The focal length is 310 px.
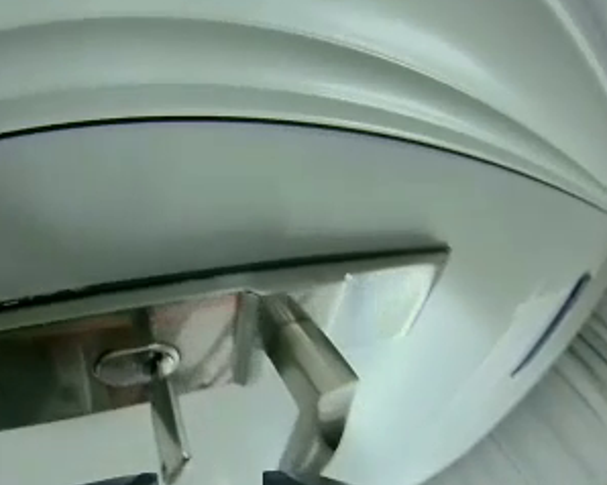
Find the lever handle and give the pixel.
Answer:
(306, 386)

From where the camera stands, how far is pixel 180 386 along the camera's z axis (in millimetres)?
126

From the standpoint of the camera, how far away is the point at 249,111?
10.7 centimetres

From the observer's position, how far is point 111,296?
0.320 ft

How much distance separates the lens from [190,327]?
11.6 cm

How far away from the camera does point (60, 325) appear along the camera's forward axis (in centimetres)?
8.4

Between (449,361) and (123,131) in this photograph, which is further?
(449,361)

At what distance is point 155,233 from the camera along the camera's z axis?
0.345ft

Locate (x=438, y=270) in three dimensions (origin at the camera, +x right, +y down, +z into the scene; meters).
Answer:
(0.089, 0.015, 0.205)

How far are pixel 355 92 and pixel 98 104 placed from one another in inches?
3.58

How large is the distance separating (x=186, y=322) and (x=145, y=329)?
0.02 metres

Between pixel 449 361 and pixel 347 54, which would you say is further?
pixel 449 361

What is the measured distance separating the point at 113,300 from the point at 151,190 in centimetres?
4.3

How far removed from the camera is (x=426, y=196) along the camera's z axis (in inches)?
7.13

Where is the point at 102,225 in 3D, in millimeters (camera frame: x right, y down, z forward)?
(-67, -9, 93)

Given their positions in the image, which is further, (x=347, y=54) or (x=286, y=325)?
(x=286, y=325)

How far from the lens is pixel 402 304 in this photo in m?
0.20

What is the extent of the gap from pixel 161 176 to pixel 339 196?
7.8cm
